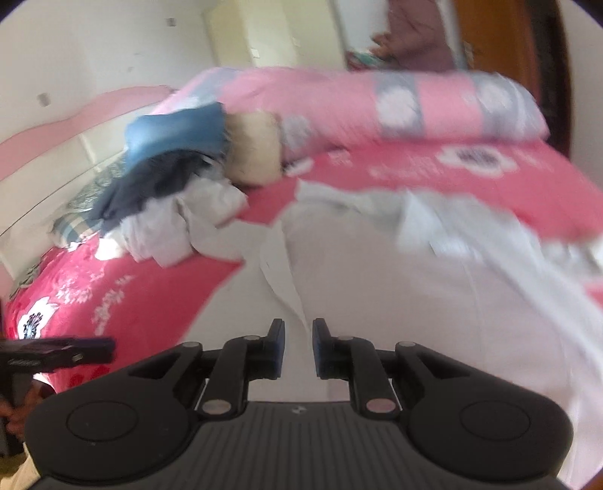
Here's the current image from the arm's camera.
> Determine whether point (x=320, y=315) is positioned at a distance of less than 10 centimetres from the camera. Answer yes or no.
no
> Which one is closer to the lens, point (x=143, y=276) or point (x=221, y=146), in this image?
point (x=143, y=276)
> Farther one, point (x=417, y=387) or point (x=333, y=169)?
point (x=333, y=169)
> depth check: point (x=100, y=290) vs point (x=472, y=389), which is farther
point (x=100, y=290)
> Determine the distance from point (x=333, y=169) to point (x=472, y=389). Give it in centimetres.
~60.2 centimetres
